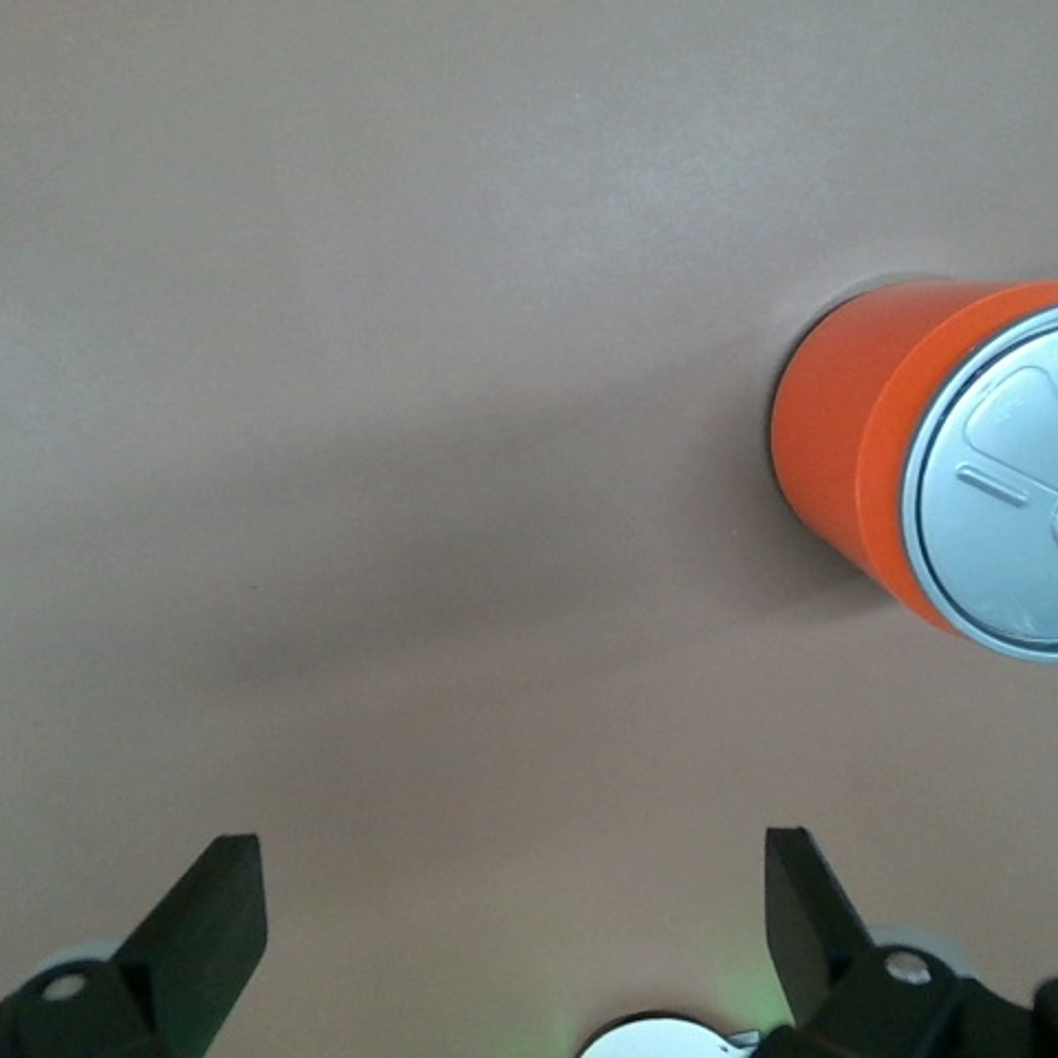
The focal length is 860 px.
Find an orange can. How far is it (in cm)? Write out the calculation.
Position in the image: (1034, 457)
Endpoints: (1020, 283), (1020, 655)
Size in the image = 655 - 283 = 372 px
Actual size ≈ 17.1 cm
Depth = focal length * actual size / size in the image = 860 * 17.1 / 372 = 39.5 cm
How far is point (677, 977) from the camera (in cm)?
69.1
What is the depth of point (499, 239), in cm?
53.5
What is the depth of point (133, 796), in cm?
63.4
